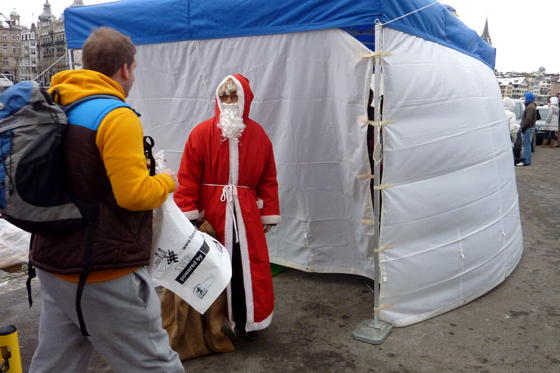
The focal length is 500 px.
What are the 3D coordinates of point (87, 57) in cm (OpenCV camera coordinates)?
(-75, -50, 196)

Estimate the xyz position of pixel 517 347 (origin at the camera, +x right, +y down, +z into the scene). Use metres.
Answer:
(1.64, 1.11, 3.48)

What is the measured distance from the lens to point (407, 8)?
11.9 feet

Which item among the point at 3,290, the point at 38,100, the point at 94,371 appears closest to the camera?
the point at 38,100

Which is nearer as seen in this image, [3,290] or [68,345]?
[68,345]

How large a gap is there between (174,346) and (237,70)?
2.37 metres

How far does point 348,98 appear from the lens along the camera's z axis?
379 centimetres

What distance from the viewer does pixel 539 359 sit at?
3.32m

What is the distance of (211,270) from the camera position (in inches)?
95.0

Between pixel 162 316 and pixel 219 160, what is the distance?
1123 mm

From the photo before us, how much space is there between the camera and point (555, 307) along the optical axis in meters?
4.20

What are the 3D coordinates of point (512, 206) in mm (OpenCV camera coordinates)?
(2290, 202, 4965)

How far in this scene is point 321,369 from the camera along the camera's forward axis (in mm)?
3205

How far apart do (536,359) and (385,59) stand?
88.0 inches

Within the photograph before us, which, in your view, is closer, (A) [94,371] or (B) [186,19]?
(A) [94,371]

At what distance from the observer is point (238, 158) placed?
11.1ft

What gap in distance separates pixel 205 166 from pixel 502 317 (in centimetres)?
260

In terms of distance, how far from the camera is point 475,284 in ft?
13.8

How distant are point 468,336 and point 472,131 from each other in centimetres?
170

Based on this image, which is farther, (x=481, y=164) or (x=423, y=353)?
(x=481, y=164)

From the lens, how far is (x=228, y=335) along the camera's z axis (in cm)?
367

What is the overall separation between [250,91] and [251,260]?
116cm

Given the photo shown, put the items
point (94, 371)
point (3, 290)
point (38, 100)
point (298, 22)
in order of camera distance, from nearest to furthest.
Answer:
point (38, 100), point (94, 371), point (298, 22), point (3, 290)
